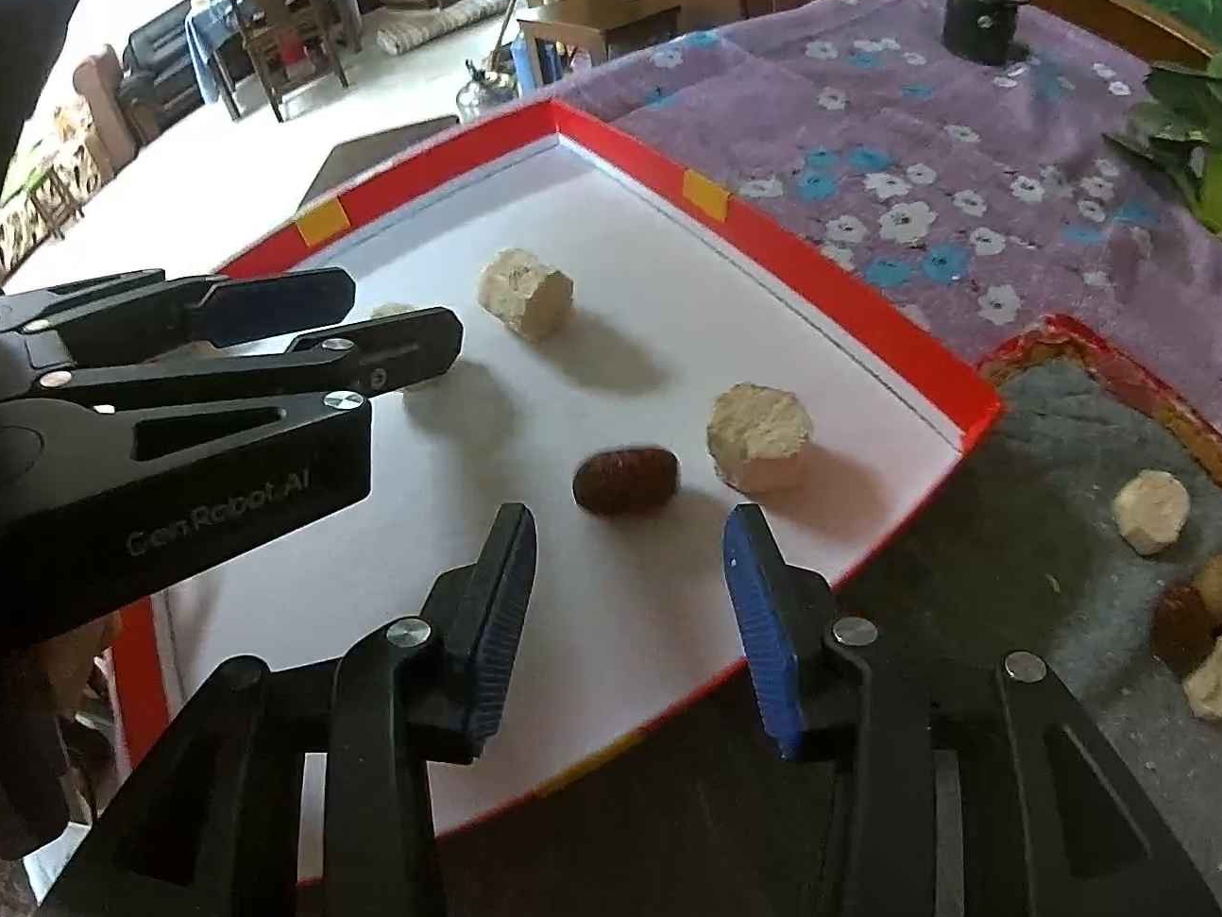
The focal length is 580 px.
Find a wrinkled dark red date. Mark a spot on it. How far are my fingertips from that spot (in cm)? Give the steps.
Where the fingertips would meet: pixel (626, 535), depth: about 12.9 cm
Wrinkled dark red date: pixel (638, 477), depth: about 15.2 cm
Forward = object depth - fingertip depth = 15.2 - 12.9 = 2.3 cm
Right of the fingertips: about 0.4 cm
Down from the fingertips: about -0.9 cm
Straight-line distance = sqrt(forward^2 + right^2 + down^2) = sqrt(2.3^2 + 0.4^2 + (-0.9)^2) = 2.5 cm
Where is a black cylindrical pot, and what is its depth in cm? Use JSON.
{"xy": [979, 4], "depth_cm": 30.1}
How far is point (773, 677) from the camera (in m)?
0.076
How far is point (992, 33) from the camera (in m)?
0.312
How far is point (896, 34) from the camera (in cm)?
36.1
